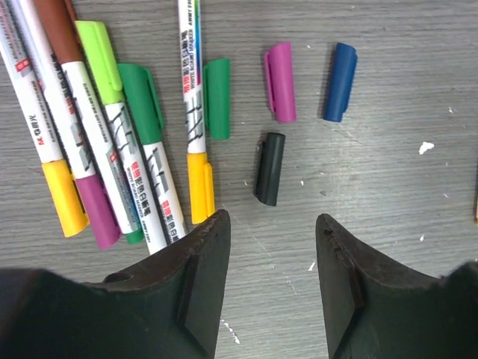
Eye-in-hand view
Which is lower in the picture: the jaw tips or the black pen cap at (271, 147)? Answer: In the picture, the jaw tips appear lower than the black pen cap at (271, 147).
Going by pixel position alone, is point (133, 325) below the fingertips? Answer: Yes.
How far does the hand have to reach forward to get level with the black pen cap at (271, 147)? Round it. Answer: 2 inches more.
